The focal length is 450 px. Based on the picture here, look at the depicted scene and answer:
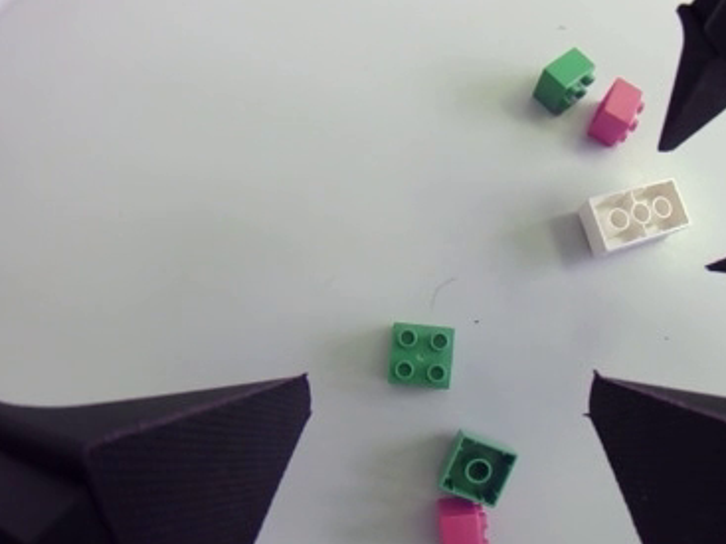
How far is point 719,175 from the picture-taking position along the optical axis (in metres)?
0.235

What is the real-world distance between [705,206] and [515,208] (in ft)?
0.452

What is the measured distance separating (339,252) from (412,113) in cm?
9.8

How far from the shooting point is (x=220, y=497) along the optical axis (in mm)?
74

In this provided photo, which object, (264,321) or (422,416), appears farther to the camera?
(264,321)

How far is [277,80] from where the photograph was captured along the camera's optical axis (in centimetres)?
28.4

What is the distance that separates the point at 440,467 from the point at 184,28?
1.200ft

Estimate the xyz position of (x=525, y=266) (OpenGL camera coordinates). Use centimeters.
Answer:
(9.1, 0.3, -24.1)

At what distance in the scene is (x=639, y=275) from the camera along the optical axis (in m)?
0.231

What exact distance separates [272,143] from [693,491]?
276mm

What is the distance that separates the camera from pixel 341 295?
0.251m

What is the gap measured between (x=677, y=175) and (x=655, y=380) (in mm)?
138

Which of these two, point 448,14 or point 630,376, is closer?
point 630,376

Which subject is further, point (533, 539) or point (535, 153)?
point (535, 153)

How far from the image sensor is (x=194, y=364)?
0.836 feet

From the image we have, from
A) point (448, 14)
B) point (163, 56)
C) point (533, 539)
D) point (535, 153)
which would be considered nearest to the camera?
point (533, 539)

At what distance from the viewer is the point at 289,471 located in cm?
23.7

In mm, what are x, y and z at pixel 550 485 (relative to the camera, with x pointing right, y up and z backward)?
(101, -122, -216)

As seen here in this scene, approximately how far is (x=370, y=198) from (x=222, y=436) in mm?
200

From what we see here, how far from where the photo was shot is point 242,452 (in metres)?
0.082

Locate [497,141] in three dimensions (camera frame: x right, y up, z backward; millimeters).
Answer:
(80, 80, -257)

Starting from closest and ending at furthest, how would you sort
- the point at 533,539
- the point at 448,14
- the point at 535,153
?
the point at 533,539 → the point at 535,153 → the point at 448,14

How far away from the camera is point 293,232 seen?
26.2 cm
